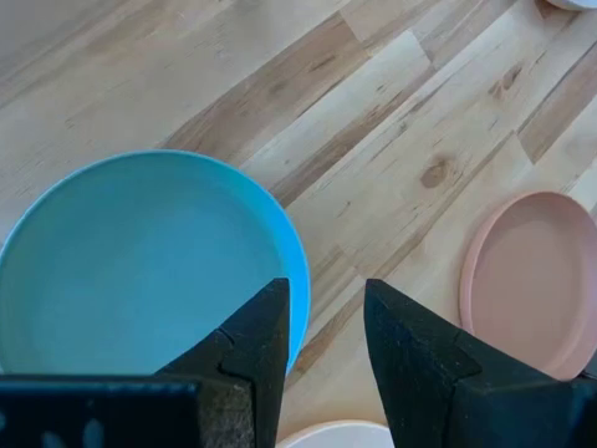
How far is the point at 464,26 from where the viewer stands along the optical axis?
0.357m

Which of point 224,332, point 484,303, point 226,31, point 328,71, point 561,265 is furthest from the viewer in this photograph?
point 561,265

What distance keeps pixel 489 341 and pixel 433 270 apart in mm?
93

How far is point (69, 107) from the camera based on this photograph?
241 millimetres

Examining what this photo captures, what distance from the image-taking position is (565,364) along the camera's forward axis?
39.4 centimetres

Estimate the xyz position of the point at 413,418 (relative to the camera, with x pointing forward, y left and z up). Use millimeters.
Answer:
(75, -22, -36)

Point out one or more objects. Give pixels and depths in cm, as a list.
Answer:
- grey-teal plate (131, 268): 25.4 cm

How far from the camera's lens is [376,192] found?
1.061 feet

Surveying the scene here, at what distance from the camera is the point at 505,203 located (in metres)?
0.357

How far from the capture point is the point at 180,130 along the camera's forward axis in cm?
26.6

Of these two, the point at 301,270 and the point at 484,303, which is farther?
the point at 484,303

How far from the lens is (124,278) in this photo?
25.2 centimetres

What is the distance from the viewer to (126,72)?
0.828ft

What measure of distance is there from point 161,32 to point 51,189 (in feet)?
0.401

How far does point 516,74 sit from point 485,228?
0.514 ft

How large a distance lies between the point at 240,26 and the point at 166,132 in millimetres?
92

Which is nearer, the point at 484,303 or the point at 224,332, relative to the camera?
the point at 224,332

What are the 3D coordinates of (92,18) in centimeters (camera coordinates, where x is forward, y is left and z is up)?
(24.5, 12.6, 12.6)
